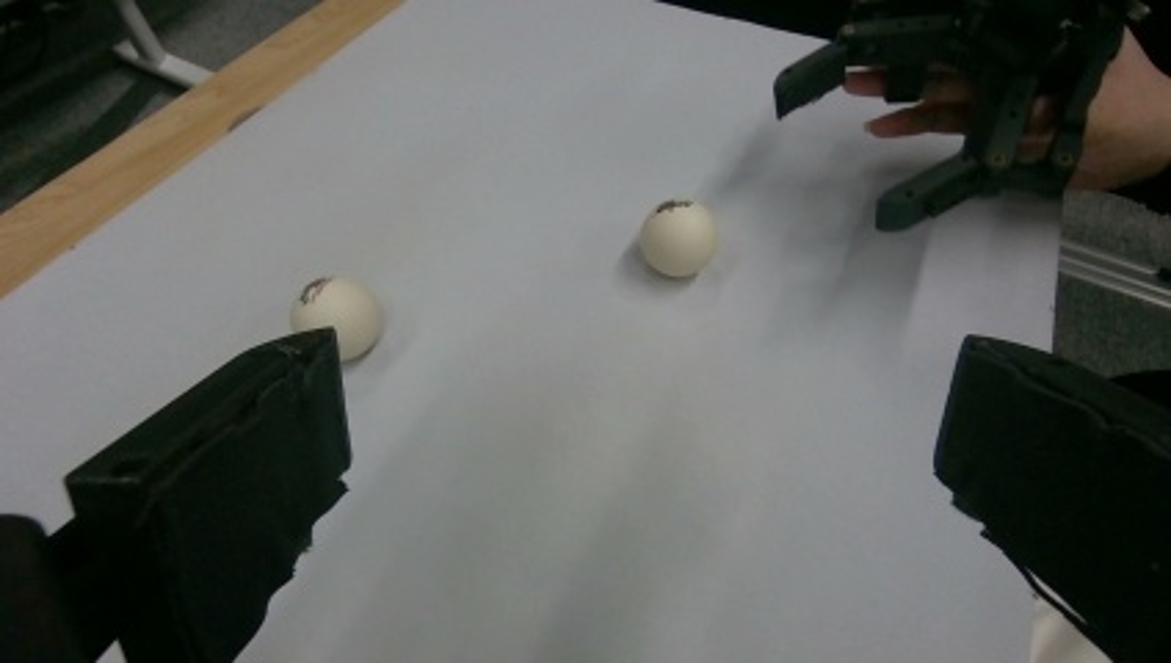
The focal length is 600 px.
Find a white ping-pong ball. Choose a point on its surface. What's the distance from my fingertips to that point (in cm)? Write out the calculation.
Where the fingertips would meet: at (636, 371), depth ≈ 11.4 cm
White ping-pong ball: at (335, 305), depth ≈ 27.0 cm
Ahead = object depth - fingertip depth = 27.0 - 11.4 = 15.6 cm
Right of the fingertips ≈ -12.2 cm
Down from the fingertips ≈ -2.0 cm
Total distance = √(ahead² + right² + down²) = √(15.6² + (-12.2)² + (-2.0)²) = 19.9 cm
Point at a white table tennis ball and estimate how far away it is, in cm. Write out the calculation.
Pixel: (678, 241)
Opposite edges: (651, 265), (706, 210)
Size in the image = √((706 - 651)² + (265 - 210)²) = 78 px
True size ≈ 3.9 cm
Depth = focal length × true size / size in the image = 600 × 3.9 / 78 = 30.0 cm
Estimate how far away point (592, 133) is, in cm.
39.8
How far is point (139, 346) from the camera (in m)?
0.300
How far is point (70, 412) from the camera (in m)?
0.279
